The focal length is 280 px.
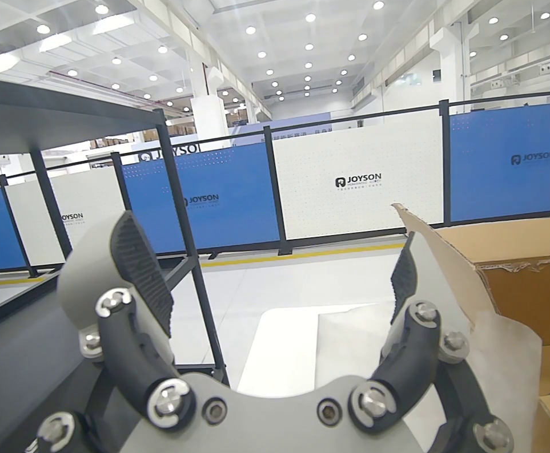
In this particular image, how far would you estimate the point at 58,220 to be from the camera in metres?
0.694

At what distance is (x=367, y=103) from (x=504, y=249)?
623.9 cm

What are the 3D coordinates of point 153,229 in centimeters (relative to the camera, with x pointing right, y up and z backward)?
(-118.3, -2.5, -262.8)

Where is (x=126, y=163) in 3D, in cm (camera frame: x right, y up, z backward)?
(-139.5, 59.3, -250.0)

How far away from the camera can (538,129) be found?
2053 millimetres

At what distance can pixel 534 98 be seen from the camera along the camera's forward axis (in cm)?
205.7

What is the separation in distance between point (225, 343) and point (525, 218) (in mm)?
2679

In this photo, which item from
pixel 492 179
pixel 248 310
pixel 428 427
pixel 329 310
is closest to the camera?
pixel 428 427

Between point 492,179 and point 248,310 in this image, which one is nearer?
point 248,310

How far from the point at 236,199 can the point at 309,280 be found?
101.4 centimetres

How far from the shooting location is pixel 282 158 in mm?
2362

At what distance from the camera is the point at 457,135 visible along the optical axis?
2147 mm

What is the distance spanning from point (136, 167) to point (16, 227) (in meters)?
1.498

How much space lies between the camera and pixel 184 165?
245.9cm

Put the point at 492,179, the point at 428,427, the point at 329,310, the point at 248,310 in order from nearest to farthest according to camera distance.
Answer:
the point at 428,427 → the point at 329,310 → the point at 248,310 → the point at 492,179

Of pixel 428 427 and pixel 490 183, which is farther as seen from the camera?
pixel 490 183

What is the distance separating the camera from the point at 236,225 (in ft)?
8.535

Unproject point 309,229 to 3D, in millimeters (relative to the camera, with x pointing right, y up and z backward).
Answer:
(327, -23, -2549)

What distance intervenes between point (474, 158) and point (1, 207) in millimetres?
4456

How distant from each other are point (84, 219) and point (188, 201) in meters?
1.065

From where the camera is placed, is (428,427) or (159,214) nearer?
(428,427)

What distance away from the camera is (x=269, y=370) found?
1.570 feet

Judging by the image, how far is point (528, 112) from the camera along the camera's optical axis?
2025mm
